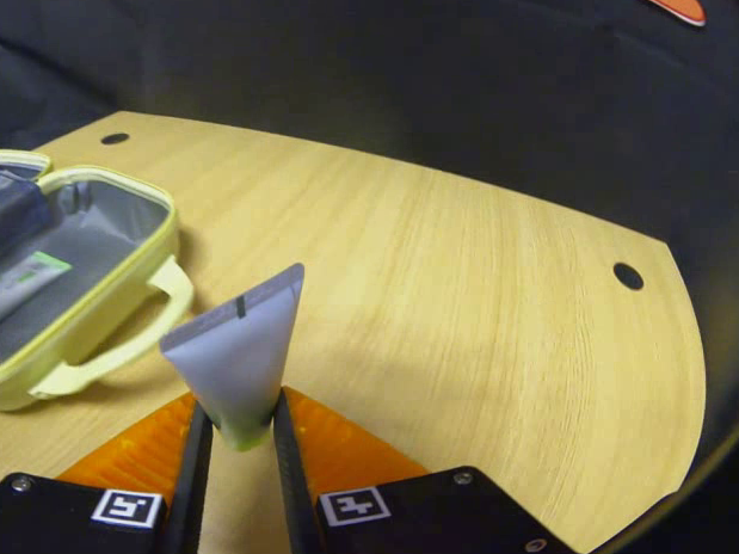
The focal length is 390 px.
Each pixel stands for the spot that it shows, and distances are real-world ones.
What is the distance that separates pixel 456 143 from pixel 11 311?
594 millimetres

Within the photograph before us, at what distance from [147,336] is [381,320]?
200mm

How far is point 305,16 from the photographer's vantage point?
42.1cm

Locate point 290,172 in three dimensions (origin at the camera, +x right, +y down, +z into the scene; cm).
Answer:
(-10.2, -16.2, 51.3)

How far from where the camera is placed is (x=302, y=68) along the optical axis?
1.613 ft

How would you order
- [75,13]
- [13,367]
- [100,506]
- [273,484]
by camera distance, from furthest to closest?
[75,13] → [273,484] → [13,367] → [100,506]

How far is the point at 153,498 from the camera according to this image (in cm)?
6.4

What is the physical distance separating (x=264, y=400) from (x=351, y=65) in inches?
20.20

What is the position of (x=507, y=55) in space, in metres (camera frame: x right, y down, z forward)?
(0.209, -0.301, 0.414)

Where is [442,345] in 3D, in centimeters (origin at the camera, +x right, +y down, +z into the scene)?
(6.8, 6.7, 34.4)

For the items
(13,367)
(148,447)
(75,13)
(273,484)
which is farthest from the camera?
(75,13)

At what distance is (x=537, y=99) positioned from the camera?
453 millimetres

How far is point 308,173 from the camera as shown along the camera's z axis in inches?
20.31

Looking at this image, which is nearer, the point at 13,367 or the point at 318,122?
the point at 13,367

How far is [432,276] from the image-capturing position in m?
0.407

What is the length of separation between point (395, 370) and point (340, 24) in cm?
47.1

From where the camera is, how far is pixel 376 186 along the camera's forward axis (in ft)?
1.686

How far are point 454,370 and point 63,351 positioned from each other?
29.9 cm

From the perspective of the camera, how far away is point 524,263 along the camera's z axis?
447mm

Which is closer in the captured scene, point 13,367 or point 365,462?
point 365,462

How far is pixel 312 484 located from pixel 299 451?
17 millimetres

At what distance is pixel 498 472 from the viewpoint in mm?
261

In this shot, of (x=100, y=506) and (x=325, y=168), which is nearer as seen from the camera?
(x=100, y=506)
